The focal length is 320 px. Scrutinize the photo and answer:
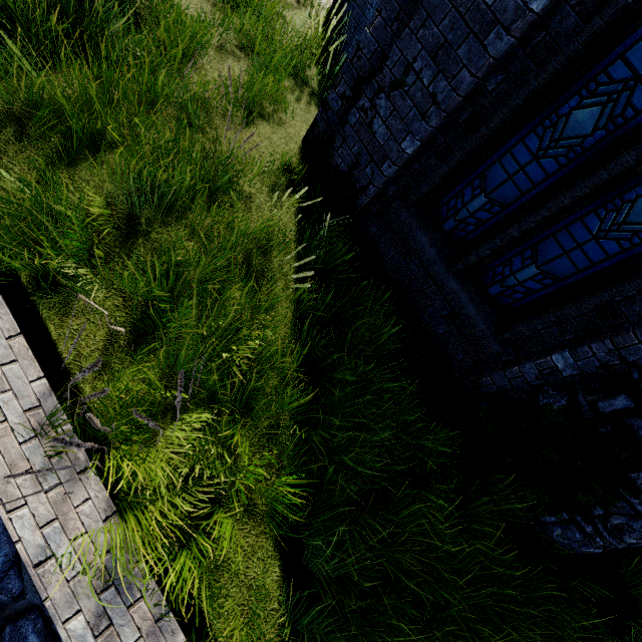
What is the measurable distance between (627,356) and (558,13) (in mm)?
3144

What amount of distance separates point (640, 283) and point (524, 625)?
346cm

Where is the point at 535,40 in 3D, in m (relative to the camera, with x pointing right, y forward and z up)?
(1.94, 2.90, 2.54)

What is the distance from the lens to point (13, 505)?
2.05 m

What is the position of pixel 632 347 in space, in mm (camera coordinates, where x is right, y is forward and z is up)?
(2970, 3061, -253)

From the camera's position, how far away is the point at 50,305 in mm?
2697

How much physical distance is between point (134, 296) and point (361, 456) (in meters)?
2.63

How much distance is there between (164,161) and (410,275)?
3.32m

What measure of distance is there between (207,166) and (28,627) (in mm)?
4594

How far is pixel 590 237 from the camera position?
3.23 meters

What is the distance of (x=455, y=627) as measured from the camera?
2836mm

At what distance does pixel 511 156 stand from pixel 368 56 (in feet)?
6.95

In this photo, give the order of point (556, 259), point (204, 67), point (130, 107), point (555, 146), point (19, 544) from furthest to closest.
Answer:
1. point (204, 67)
2. point (130, 107)
3. point (556, 259)
4. point (555, 146)
5. point (19, 544)

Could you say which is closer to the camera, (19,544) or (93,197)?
(19,544)

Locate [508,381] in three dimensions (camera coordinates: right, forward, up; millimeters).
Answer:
(2334, 4004, -757)

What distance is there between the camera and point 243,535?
8.91 feet

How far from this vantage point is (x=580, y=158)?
307 centimetres

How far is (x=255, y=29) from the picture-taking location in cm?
537

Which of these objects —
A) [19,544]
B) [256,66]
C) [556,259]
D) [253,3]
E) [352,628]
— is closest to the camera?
[19,544]

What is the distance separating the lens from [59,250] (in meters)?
2.68

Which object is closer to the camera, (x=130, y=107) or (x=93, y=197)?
(x=93, y=197)

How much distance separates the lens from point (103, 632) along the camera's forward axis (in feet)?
6.64

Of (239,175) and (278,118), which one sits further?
(278,118)
